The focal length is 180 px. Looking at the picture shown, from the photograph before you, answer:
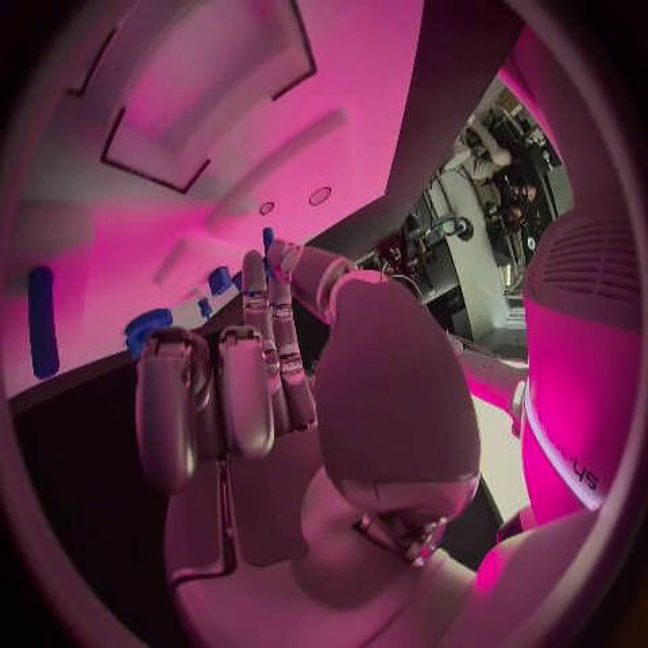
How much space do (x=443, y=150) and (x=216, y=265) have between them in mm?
295

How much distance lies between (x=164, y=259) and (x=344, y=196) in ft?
0.585

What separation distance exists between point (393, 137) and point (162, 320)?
0.906 feet

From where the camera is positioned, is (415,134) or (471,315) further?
(471,315)

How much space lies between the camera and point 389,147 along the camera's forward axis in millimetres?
130

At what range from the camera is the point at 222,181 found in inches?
3.33

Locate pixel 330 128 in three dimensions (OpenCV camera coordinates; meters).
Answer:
(0.006, -0.093, 0.086)

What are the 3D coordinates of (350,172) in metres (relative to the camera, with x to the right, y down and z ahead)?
(0.027, -0.108, 0.141)

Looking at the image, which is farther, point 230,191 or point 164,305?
point 164,305

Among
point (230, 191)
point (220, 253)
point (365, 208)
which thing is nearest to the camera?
point (230, 191)

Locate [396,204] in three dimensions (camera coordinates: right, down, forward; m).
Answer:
(0.140, -0.174, 0.292)

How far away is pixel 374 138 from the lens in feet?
0.366

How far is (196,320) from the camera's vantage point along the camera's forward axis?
0.283 metres

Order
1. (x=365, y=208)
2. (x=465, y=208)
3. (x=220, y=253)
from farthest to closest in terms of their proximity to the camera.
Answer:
(x=465, y=208) → (x=365, y=208) → (x=220, y=253)

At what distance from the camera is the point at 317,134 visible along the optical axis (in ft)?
0.282

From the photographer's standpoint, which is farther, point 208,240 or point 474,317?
point 474,317

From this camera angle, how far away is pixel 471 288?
7.061ft

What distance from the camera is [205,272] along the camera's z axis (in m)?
0.156

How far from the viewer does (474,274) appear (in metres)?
2.080

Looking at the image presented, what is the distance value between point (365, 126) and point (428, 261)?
151.5 centimetres

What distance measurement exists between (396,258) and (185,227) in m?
0.650

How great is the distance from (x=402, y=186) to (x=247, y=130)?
24.8cm

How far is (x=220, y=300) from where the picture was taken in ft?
0.882
